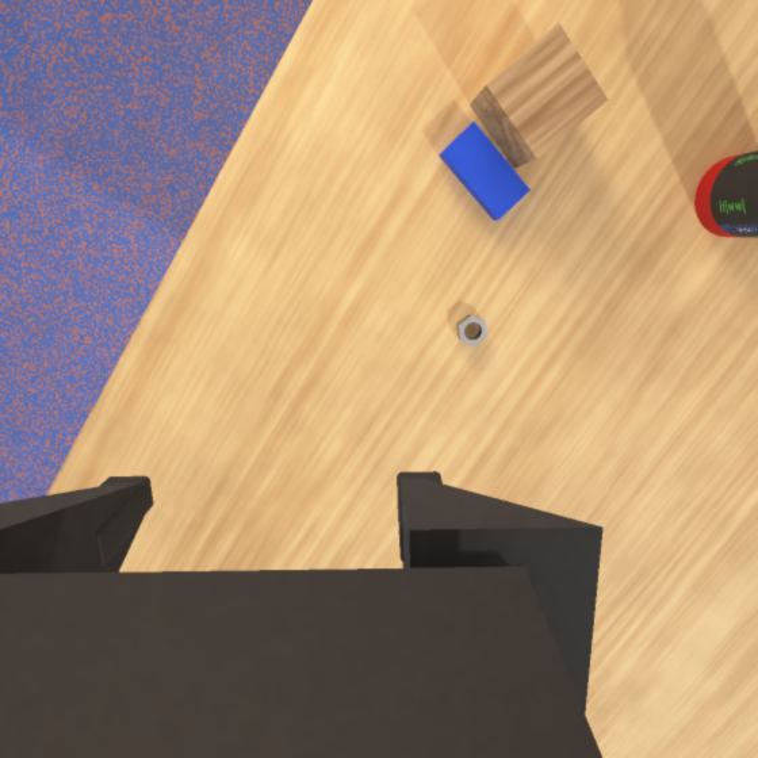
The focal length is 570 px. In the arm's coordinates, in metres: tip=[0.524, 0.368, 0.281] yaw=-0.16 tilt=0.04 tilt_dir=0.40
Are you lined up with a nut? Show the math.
Nut: pixel (478, 336)
Spot straight below the gripper: (329, 329)
Error right in the picture ≈ 0.088 m
Error up in the picture ≈ -0.005 m
Picture right, in the arm's axes = (cos(yaw), sin(yaw)) = (cos(-0.16), sin(-0.16)) = (0.987, -0.159)
Picture up, in the arm's axes = (-sin(yaw), cos(yaw)) = (0.159, 0.987)
Move = error right × picture right + error up × picture up = 0.088 × (0.987, -0.159) + (-0.005) × (0.159, 0.987) = (0.086, -0.019) m
Goal = tip + move = (0.524, 0.368) + (0.086, -0.019) = (0.610, 0.349) m
Distance to move = √(0.086² + (-0.019)²) = 0.088 m
Lined up (within 0.02 m)? 0.088 ≥ 0.02, so no
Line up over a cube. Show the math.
Cube: pixel (538, 98)
Spot straight below the gripper: (329, 329)
Error right in the picture ≈ 0.106 m
Error up in the picture ≈ 0.115 m
Picture right, in the arm's axes = (cos(yaw), sin(yaw)) = (cos(-0.16), sin(-0.16)) = (0.987, -0.159)
Picture up, in the arm's axes = (-sin(yaw), cos(yaw)) = (0.159, 0.987)
Move = error right × picture right + error up × picture up = 0.106 × (0.987, -0.159) + 0.115 × (0.159, 0.987) = (0.123, 0.097) m
Goal = tip + move = (0.524, 0.368) + (0.123, 0.097) = (0.647, 0.465) m
Distance to move = √(0.123² + 0.097²) = 0.157 m
Lined up already (within 0.02 m)? 0.157 ≥ 0.02, so no
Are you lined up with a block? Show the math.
Block: pixel (483, 172)
Spot straight below the gripper: (329, 329)
Error right in the picture ≈ 0.088 m
Error up in the picture ≈ 0.085 m
Picture right, in the arm's axes = (cos(yaw), sin(yaw)) = (cos(-0.16), sin(-0.16)) = (0.987, -0.159)
Picture up, in the arm's axes = (-sin(yaw), cos(yaw)) = (0.159, 0.987)
Move = error right × picture right + error up × picture up = 0.088 × (0.987, -0.159) + 0.085 × (0.159, 0.987) = (0.100, 0.070) m
Goal = tip + move = (0.524, 0.368) + (0.100, 0.070) = (0.624, 0.438) m
Distance to move = √(0.100² + 0.070²) = 0.122 m
Lined up (within 0.02 m)? 0.122 ≥ 0.02, so no
